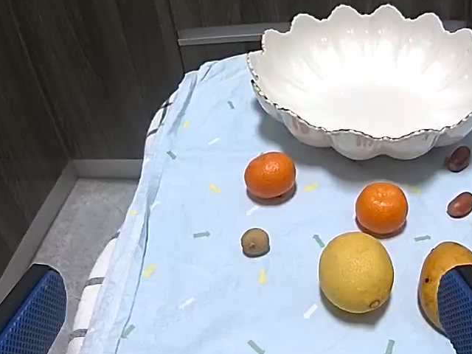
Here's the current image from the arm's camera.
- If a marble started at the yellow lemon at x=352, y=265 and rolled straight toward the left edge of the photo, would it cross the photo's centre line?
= yes
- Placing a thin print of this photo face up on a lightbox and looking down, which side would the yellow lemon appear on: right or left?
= right
